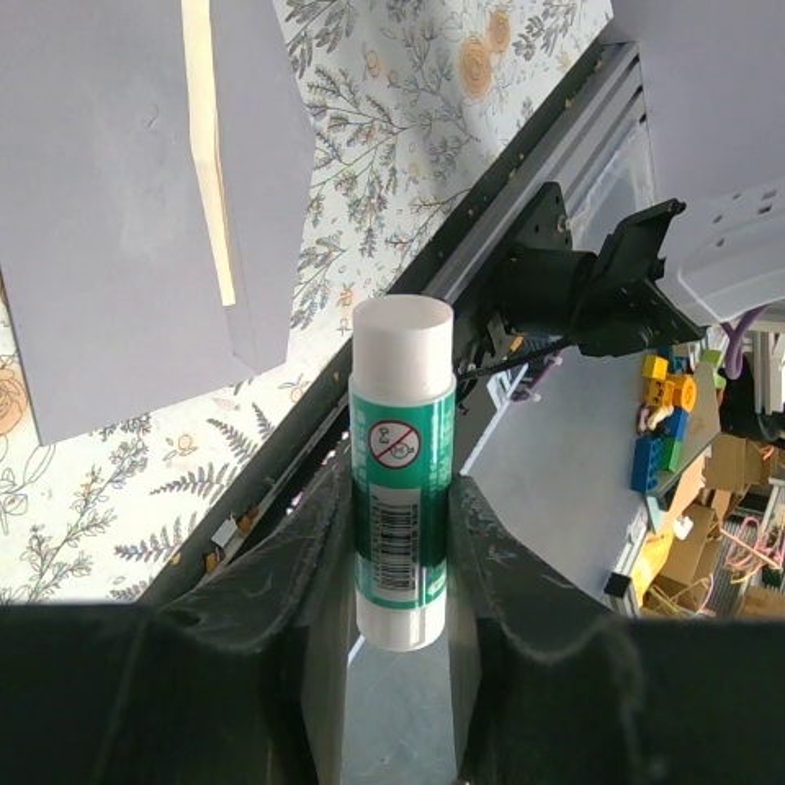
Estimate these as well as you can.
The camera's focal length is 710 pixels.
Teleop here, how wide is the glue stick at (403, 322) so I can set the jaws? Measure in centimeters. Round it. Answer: 2
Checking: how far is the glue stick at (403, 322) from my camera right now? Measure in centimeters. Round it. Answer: 12
